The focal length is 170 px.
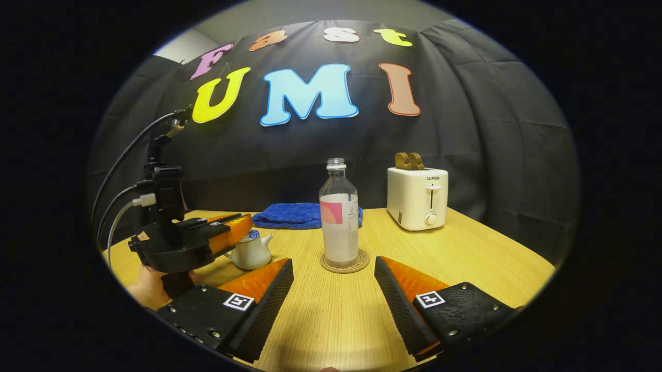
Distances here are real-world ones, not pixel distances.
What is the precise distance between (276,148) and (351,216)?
45.4 centimetres

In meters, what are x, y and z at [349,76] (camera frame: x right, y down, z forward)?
(0.071, -0.532, 0.512)

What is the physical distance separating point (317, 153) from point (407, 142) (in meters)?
0.34

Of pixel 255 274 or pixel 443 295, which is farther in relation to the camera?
pixel 255 274

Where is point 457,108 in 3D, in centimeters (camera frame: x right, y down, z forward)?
(57.8, -42.7, 48.7)

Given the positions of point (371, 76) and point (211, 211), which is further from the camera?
point (211, 211)

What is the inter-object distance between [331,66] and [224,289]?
0.80 meters

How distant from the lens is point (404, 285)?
86mm

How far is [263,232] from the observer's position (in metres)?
0.42

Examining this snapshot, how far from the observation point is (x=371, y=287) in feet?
0.63

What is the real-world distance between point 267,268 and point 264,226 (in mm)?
361

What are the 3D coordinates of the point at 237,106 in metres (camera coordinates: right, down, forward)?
(-0.400, -0.405, 0.517)

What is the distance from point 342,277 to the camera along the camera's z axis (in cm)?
22.3

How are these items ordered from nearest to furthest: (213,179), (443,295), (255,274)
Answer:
(443,295)
(255,274)
(213,179)

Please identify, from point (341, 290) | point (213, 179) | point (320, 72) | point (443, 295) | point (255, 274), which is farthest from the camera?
point (213, 179)

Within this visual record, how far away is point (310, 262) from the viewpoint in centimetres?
27.5

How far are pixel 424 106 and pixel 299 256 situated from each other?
0.75 m

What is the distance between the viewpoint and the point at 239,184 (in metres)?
0.59

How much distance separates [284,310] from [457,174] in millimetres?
742

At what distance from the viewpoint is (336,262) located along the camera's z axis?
0.810 ft

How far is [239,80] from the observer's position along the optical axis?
48.1cm

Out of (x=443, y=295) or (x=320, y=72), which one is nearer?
(x=443, y=295)

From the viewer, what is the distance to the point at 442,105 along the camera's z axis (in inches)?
19.81
